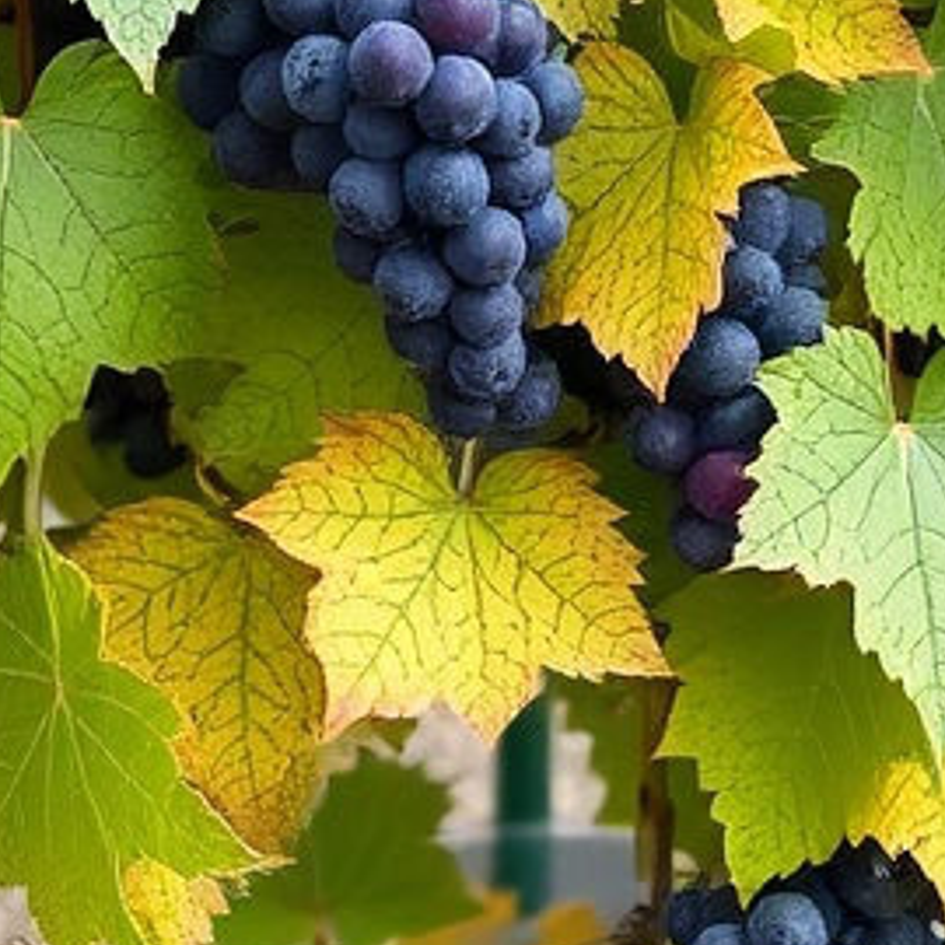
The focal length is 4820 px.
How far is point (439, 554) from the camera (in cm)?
125.5
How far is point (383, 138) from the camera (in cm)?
117.8
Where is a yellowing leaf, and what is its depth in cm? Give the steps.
Pixel: (456, 575)
Opposite edges: (246, 509), (652, 635)
Apparent span = √((652 − 246)² + (635 − 509)²) = 425 px
True span ≈ 11.1 cm
Distance = focal length × true span / apparent span = 4820 × 11.1 / 425 = 125.9 cm
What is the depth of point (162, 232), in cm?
123.7
